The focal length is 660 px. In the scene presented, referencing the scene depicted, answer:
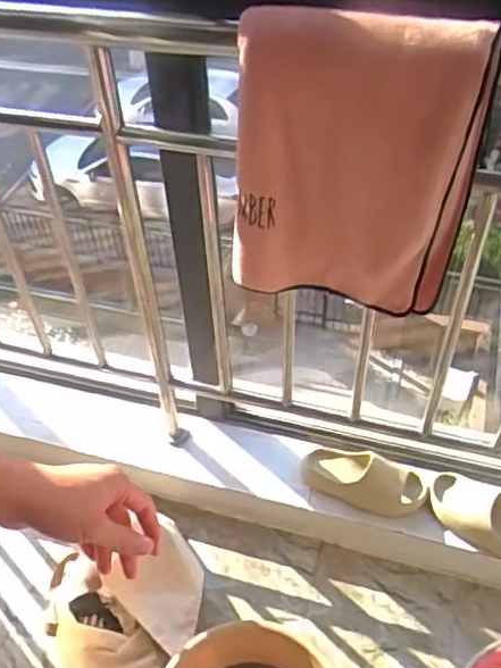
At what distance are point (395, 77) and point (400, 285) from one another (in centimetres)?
32.1

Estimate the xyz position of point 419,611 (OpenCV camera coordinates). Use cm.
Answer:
(35.1, 57.6, 137.8)

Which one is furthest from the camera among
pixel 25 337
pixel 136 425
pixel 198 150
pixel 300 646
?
pixel 25 337

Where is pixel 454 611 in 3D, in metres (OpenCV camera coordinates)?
(0.421, 0.573, 1.371)

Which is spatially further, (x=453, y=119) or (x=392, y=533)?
(x=392, y=533)

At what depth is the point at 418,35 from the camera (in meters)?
0.721

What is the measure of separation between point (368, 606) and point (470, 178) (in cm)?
95.4

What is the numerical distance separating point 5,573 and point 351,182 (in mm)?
1189

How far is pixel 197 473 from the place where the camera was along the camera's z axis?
1519mm

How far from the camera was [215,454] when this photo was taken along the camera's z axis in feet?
5.062

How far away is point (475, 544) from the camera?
132.8 cm

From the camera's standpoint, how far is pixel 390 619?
1.374 m

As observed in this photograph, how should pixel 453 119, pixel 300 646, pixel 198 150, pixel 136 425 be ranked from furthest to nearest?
pixel 136 425 > pixel 300 646 > pixel 198 150 > pixel 453 119

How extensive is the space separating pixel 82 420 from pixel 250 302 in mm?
535

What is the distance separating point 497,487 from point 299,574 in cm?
45.9

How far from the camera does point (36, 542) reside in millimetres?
1543

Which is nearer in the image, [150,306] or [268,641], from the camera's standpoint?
[268,641]

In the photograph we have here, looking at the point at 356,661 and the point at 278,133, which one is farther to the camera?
the point at 356,661

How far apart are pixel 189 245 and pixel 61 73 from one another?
35.9 cm

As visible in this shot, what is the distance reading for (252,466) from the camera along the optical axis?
1.501 metres

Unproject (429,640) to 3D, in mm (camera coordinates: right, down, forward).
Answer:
(361, 616, 1337)

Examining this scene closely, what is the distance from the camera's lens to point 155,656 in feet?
4.335

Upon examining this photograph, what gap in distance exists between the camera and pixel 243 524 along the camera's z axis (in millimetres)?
1531
